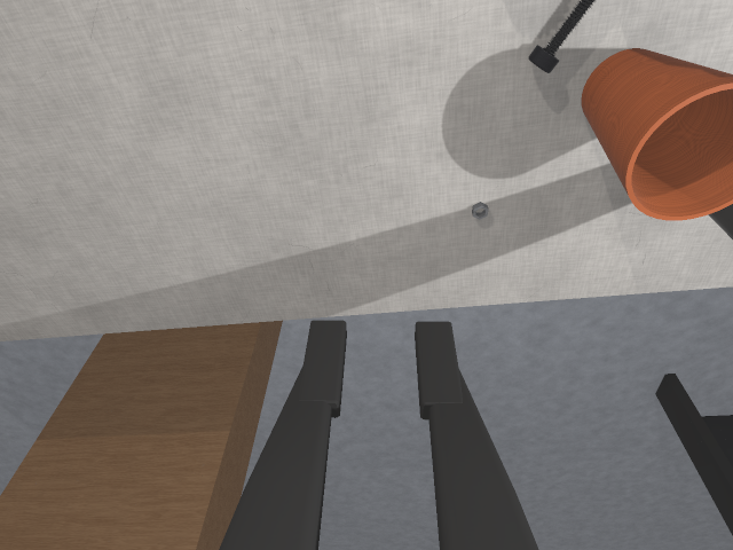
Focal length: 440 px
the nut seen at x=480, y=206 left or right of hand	Right
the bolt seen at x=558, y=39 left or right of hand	Right
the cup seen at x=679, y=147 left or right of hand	Right
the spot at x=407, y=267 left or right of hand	Right
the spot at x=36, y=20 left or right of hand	Left
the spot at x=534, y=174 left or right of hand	Right
